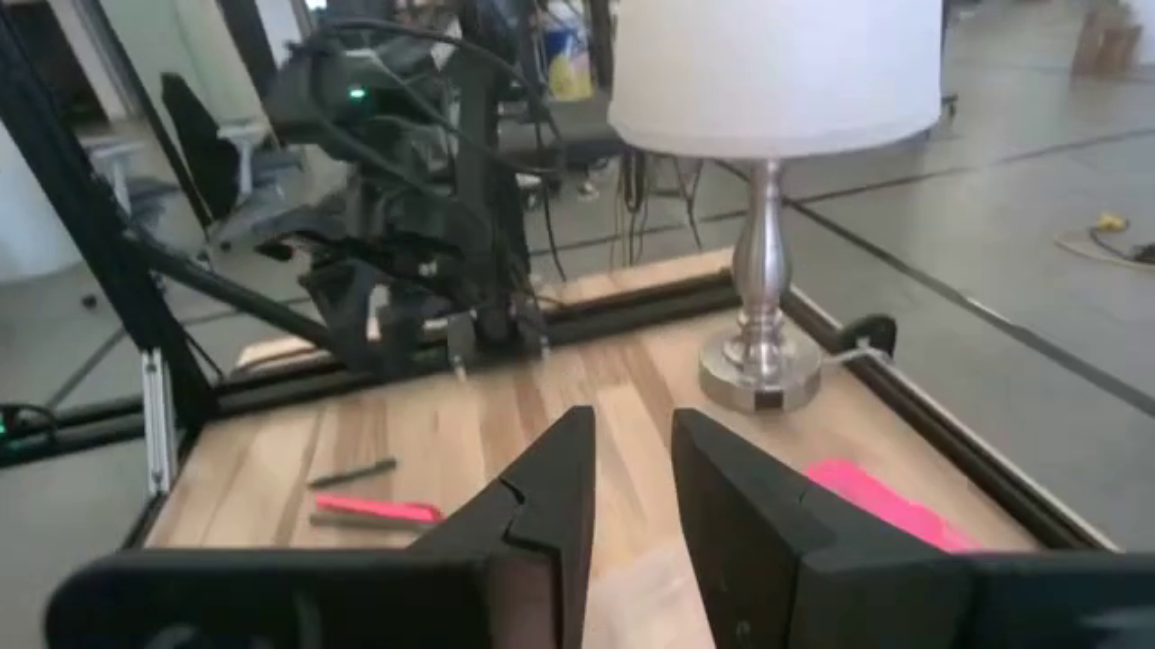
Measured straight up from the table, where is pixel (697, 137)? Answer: 289 mm
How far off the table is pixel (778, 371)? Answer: 32 mm
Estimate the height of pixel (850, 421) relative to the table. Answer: 0 mm
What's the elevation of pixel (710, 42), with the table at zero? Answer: 349 mm
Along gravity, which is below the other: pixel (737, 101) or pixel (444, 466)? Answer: Pixel (444, 466)
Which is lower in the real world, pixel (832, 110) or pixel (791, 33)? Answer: Pixel (832, 110)
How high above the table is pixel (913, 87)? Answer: 307 mm
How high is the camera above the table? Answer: 402 mm
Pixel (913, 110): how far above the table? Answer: 293 mm
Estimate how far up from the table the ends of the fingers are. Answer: 328 mm
